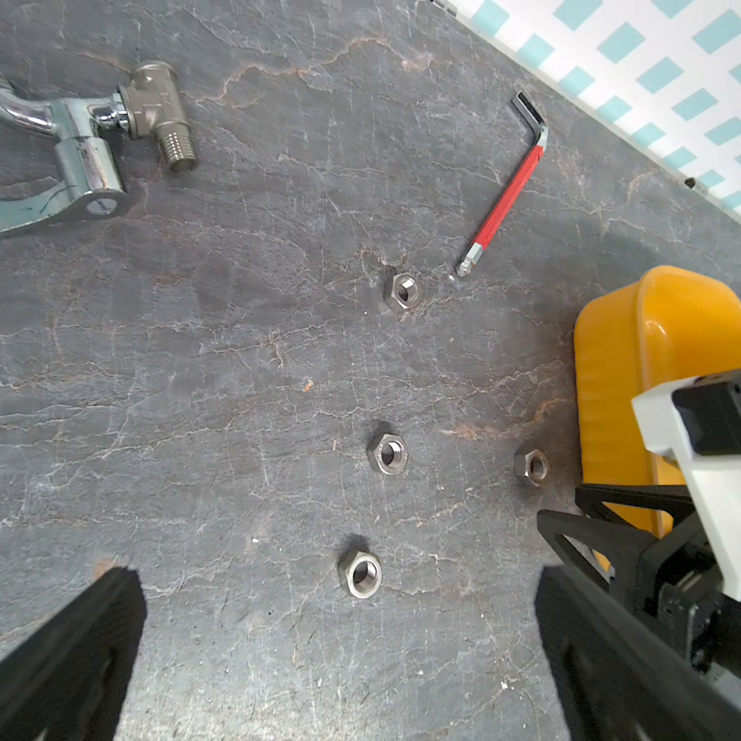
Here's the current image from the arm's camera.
Q: Relative to the gripper in the camera image, which side does the shiny silver hex nut at (404, 294) leave unoccupied, left or right?
A: left
Q: For a person standing opposite the camera and facing it, which side of the red-handled wrench at (523, 106) is the chrome tap at (144, 109) on from their point of view, left or right?
A: right
Q: Tapping the red-handled wrench at (523, 106) on its right edge sends it which way, away from the centre or toward the centre of the image?
A: toward the centre
Q: Once the image is turned upside down by a half-turn rotation, is the shiny silver hex nut at (404, 294) on the right or left of the chrome tap at (144, 109)?
A: left
Q: Treating the image as a 2D array with row 0 at the bottom, is the shiny silver hex nut at (404, 294) in a higher-numbered row than the chrome tap at (144, 109)?
A: no
